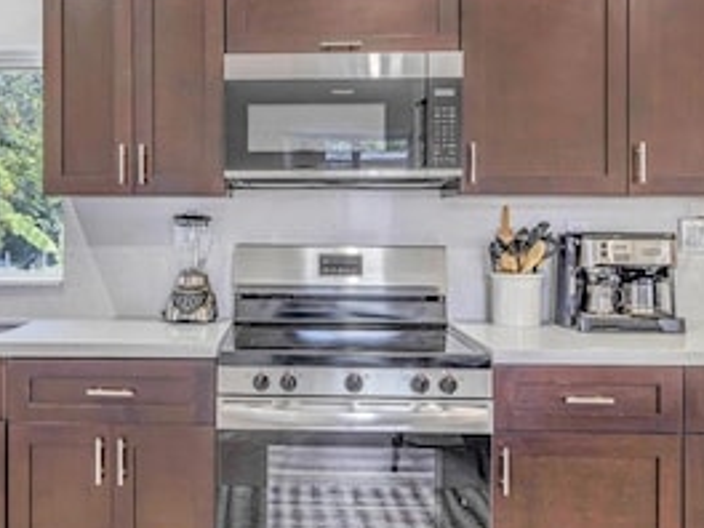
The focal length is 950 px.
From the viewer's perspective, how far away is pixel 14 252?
3.46m

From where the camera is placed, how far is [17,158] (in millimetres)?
3464

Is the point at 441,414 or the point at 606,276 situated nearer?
the point at 441,414

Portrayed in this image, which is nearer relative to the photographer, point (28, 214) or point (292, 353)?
point (292, 353)

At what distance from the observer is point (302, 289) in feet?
11.0

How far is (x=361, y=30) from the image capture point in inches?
119

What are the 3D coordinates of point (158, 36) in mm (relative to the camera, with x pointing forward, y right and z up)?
(3006, -628, 736)

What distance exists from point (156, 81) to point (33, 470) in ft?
4.16

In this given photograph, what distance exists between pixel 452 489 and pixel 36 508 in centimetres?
119

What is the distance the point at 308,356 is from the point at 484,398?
1.64 feet

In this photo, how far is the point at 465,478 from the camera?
2.69 m

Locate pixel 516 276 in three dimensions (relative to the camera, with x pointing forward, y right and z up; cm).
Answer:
(325, 53, -4)

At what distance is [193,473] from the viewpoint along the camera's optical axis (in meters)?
2.72

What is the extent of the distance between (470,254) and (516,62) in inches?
28.3

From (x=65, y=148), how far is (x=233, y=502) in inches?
49.5

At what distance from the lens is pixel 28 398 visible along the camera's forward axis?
8.86ft

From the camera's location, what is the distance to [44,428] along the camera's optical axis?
8.85 feet

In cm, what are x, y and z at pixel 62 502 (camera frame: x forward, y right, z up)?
(270, -84, -69)

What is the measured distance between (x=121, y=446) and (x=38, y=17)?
5.42ft

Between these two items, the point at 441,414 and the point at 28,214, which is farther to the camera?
the point at 28,214

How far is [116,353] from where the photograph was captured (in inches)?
107
